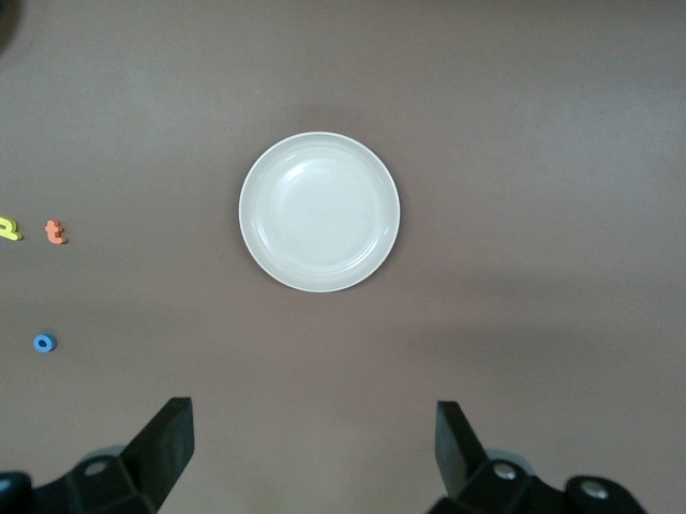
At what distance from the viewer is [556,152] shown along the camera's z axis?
522 millimetres

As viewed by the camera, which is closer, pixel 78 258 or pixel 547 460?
pixel 78 258

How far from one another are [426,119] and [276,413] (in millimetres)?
450

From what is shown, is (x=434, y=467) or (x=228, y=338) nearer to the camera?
(x=228, y=338)

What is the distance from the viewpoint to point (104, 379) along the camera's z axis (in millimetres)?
584

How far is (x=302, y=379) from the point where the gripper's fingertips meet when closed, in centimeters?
43.5

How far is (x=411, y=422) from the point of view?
59.4 cm

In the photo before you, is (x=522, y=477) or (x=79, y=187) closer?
(x=522, y=477)

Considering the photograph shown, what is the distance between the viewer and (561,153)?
522mm

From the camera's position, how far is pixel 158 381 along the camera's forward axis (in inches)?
23.00

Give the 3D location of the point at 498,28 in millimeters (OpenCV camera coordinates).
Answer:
(184, -277, 494)

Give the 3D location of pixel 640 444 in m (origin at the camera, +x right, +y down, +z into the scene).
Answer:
(0.430, 0.272, 0.600)

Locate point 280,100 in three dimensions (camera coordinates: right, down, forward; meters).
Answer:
(-0.081, -0.196, 0.510)

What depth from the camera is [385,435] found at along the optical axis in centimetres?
59.8

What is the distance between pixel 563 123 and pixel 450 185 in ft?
0.519

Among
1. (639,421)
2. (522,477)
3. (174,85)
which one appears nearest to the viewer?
(522,477)

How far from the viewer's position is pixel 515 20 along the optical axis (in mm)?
492

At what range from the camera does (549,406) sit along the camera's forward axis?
1.934 feet

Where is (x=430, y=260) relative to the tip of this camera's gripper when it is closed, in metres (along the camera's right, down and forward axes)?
(0.123, -0.057, 0.385)

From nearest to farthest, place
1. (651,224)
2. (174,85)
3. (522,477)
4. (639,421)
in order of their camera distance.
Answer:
(522,477), (174,85), (651,224), (639,421)

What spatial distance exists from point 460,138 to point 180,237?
382 mm

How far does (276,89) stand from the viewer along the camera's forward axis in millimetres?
507

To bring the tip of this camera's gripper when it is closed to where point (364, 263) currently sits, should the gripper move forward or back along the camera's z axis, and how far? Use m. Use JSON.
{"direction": "forward", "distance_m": 0.374}

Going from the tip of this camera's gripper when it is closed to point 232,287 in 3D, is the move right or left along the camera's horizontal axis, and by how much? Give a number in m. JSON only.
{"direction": "left", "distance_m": 0.142}

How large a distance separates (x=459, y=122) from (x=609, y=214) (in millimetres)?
233

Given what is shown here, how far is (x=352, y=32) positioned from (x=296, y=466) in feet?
1.953

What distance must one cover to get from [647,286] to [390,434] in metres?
0.408
